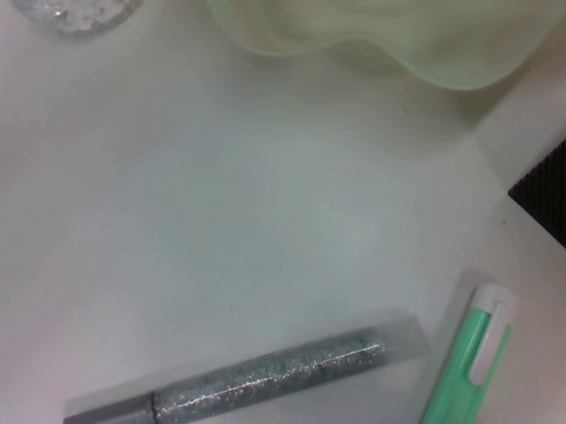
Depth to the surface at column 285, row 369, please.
19.0 cm

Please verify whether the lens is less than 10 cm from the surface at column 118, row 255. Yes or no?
no

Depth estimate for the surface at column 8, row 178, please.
22.2 cm

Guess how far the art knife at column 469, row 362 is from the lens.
19.5 cm

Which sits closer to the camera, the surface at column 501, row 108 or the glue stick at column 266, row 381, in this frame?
the glue stick at column 266, row 381

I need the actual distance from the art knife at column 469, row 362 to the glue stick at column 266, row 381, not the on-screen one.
7.3 cm

